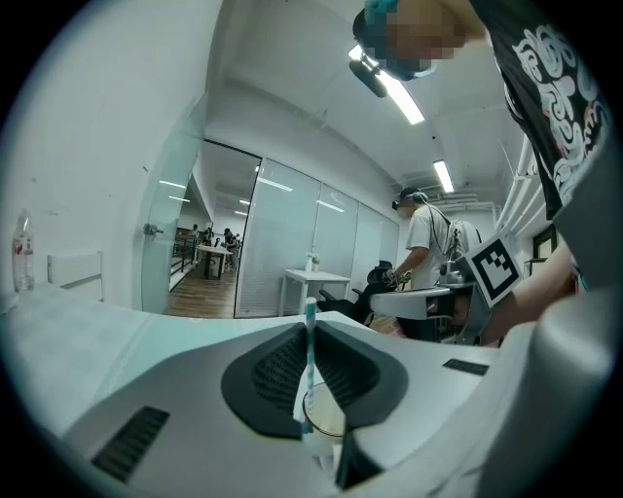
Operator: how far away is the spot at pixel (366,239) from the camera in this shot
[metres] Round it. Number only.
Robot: 3.41
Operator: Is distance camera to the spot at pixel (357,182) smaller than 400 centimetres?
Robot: Yep.
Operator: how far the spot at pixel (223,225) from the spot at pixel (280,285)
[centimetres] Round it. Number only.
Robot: 240
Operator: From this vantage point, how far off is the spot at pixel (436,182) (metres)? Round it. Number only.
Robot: 3.16
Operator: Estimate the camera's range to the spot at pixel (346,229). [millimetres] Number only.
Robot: 2951
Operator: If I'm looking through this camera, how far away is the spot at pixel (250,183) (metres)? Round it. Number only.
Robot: 2.40
